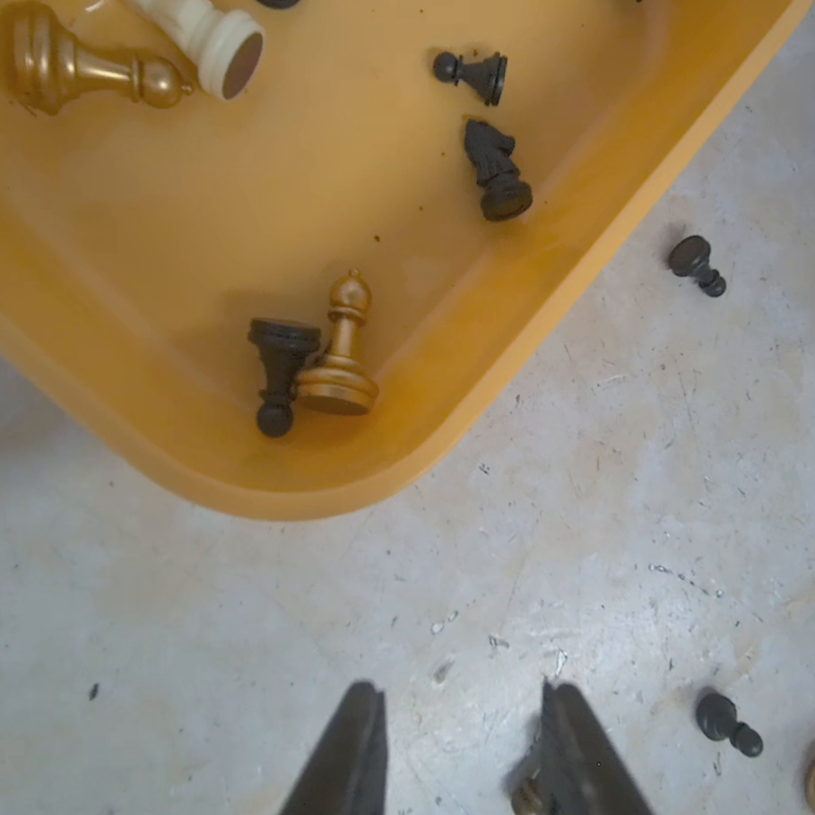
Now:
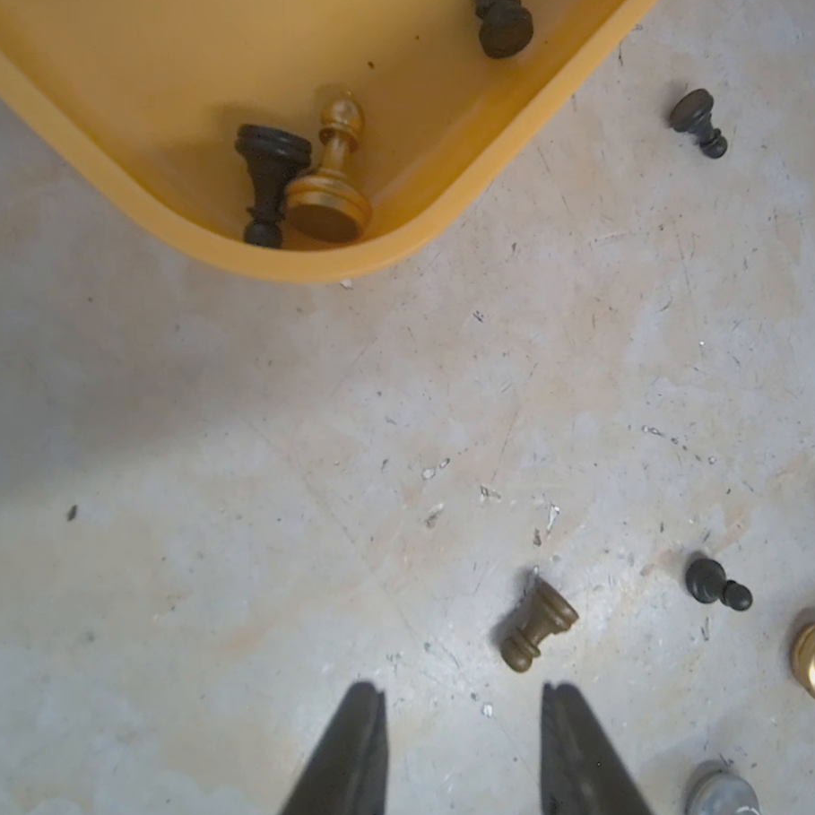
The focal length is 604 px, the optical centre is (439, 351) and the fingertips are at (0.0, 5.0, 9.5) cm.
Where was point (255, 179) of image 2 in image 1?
[266, 365]
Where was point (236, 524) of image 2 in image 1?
[250, 691]
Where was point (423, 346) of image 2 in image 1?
[431, 502]
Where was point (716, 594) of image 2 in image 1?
[726, 734]
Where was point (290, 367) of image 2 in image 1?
[301, 533]
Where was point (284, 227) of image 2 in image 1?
[295, 408]
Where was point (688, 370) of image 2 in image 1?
[693, 506]
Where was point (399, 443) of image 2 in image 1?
[408, 599]
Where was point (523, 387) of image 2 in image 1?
[529, 535]
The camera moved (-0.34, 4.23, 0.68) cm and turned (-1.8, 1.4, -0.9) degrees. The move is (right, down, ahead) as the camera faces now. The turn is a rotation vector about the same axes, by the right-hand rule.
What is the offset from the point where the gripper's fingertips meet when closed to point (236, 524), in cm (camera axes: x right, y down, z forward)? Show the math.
Match in image 1: (250, 691)
Lens distortion: small, but non-square pixels can throw off triangulation
Estimated depth ≈ 17.9 cm
Right of the camera ≈ -6.0 cm
Down from the camera ≈ 4.8 cm
From the fingertips = (right, down, depth) − fingertips = (-6.0, 4.8, 17.9) − (0.0, 5.0, 9.5) = (-6.0, -0.2, 8.4) cm
Between the fingers? no
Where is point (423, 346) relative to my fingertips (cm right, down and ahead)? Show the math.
Match in image 1: (431, 502)
Lens distortion: small, but non-square pixels can throw off triangulation
Estimated depth ≈ 19.6 cm
Right of the camera = (x − centre x) × depth ÷ focal length = (423 − 439) × 19.6 ÷ 604 = -0.5 cm
Down from the camera = (y − centre y) × depth ÷ focal length = (346 − 351) × 19.6 ÷ 604 = -0.2 cm
From the fingertips = (right, down, depth) − fingertips = (-0.5, -0.2, 19.6) − (0.0, 5.0, 9.5) = (-0.5, -5.2, 10.1) cm
Between the fingers? no
